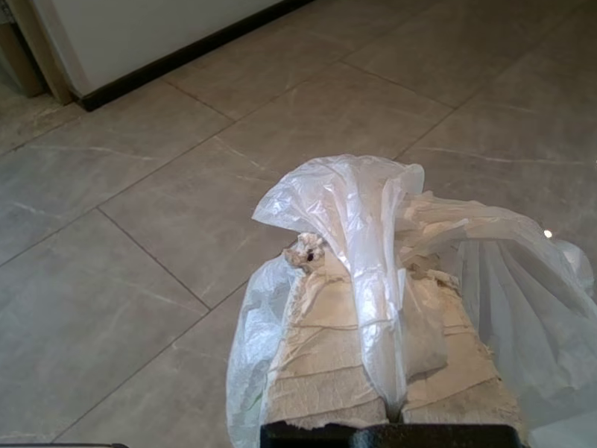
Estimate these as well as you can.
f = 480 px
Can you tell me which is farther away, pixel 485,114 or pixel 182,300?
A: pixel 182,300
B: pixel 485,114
B: pixel 485,114
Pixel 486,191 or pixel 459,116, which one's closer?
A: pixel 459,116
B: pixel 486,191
B: pixel 486,191
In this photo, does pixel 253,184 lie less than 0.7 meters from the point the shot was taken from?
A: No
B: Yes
A: No
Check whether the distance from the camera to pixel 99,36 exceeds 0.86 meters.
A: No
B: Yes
B: Yes
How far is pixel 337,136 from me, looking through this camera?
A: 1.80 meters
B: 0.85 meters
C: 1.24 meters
C: 1.24 meters
